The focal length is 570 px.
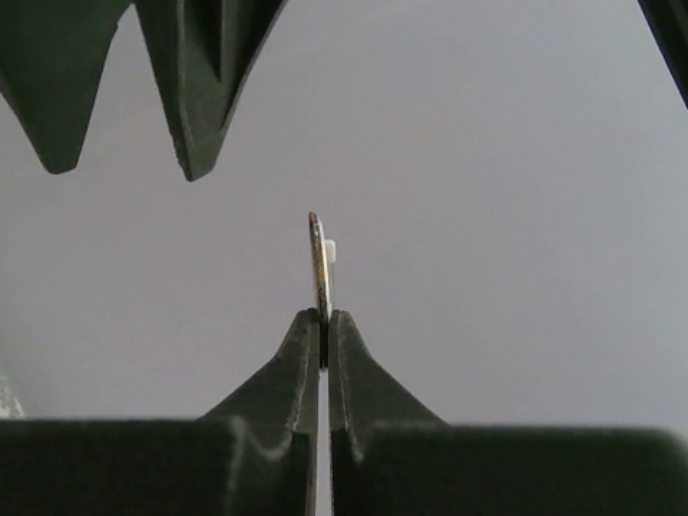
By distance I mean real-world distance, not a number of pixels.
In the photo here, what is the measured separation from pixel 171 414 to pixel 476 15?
0.669m

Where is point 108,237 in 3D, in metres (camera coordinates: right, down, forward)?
(-0.298, -0.026, 0.703)

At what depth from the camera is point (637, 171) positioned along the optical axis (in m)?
0.800

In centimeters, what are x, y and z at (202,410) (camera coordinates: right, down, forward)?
(-18.3, 19.7, 72.5)

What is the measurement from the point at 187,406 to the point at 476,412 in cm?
38.8

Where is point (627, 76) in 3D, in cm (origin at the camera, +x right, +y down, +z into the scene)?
(39.9, -25.6, 79.5)

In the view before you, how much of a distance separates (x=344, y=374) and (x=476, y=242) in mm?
699

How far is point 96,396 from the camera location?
27.64 inches

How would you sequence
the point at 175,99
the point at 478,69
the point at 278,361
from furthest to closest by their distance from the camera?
the point at 478,69 > the point at 175,99 > the point at 278,361

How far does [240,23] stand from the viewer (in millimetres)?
195

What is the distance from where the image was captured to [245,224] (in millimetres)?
730

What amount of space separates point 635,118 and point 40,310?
2.755ft

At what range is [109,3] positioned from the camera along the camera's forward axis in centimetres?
25.6

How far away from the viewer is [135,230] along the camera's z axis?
27.89 inches

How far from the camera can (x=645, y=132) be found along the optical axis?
80.0 cm

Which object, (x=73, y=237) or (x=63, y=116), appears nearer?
(x=63, y=116)

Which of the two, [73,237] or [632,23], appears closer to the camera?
[73,237]

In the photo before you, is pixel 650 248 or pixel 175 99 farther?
pixel 650 248

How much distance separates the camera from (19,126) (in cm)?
68.4

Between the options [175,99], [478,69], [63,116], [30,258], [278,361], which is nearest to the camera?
[278,361]

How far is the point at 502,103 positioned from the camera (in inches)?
30.40

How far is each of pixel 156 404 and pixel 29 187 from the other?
1.040 feet

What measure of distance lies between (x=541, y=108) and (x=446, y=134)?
0.462 ft
